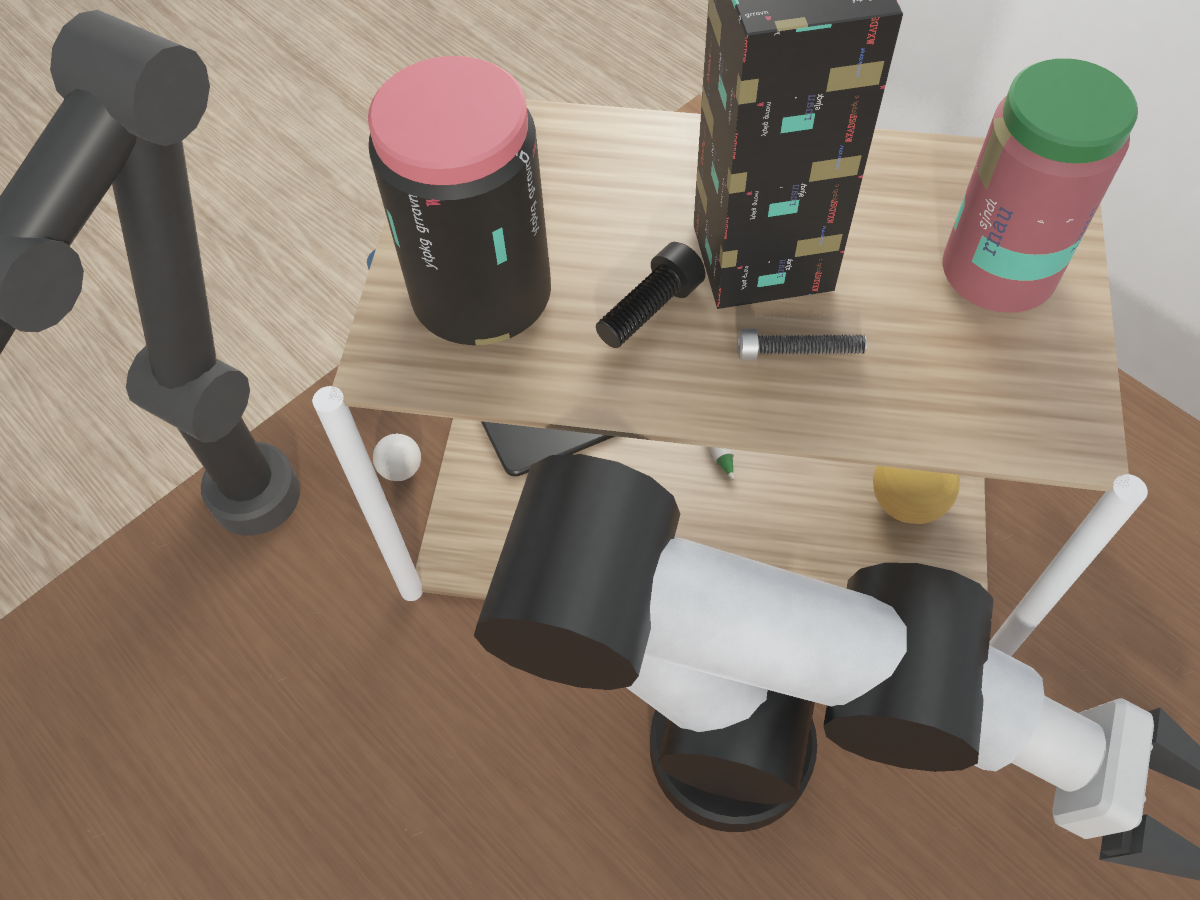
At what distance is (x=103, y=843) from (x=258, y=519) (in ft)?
0.85

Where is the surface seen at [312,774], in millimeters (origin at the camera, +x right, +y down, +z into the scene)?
(-212, 240, 821)

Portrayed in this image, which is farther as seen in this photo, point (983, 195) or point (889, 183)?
point (889, 183)

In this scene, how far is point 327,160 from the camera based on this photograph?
2.02m

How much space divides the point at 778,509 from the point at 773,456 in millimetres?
50

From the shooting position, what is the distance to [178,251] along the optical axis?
2.275 feet

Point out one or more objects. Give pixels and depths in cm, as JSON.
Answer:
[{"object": "bolt", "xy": [797, 344], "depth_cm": 64.2}, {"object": "box", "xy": [786, 139], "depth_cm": 56.0}]

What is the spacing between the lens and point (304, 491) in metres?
0.94

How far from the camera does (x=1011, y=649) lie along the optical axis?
0.80m

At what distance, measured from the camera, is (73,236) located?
64.4 centimetres

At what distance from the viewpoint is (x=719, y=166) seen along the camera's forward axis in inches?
23.63

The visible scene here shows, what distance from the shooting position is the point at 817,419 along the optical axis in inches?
24.91

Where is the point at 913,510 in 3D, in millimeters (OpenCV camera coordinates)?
(243, 47, 862)

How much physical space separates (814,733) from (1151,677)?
27.0cm

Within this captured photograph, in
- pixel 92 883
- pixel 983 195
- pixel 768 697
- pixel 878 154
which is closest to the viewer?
pixel 983 195

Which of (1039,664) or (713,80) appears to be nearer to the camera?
(713,80)

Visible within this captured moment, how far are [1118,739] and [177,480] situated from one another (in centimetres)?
140.0

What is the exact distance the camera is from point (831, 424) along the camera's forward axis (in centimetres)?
63.1
